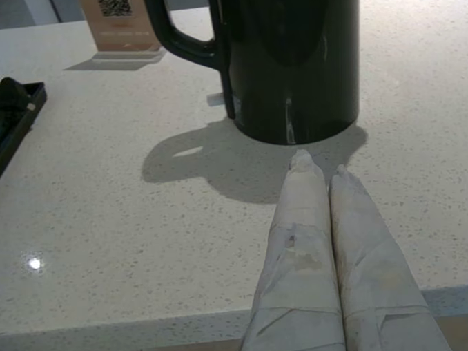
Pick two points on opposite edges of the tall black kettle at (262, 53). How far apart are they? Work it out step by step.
Real size ≈ 17.2 cm
Edges: (173, 53), (358, 53)
Apparent size = 358 - 173 = 185 px
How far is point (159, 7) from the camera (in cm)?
38.5
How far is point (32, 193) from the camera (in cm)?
42.1
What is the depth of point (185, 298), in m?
0.323
